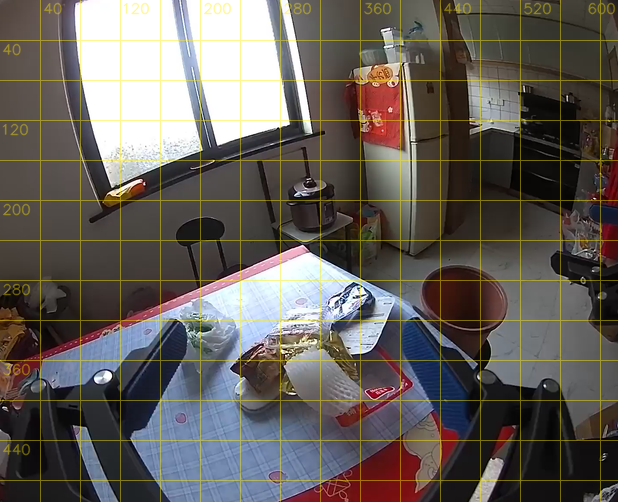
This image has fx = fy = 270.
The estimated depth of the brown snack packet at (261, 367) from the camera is forty-five centimetres.
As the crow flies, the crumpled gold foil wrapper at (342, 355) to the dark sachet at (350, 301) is seventeen centimetres.
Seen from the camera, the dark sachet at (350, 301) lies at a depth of sixty centimetres.
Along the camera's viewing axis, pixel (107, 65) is eighty-eight centimetres out.
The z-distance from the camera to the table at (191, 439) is thirty-eight centimetres.
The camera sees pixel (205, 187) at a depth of one hundred forty-three centimetres.
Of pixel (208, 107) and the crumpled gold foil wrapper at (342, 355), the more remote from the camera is pixel (208, 107).
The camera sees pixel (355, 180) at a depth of two hundred nine centimetres.
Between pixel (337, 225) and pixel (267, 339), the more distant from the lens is pixel (337, 225).
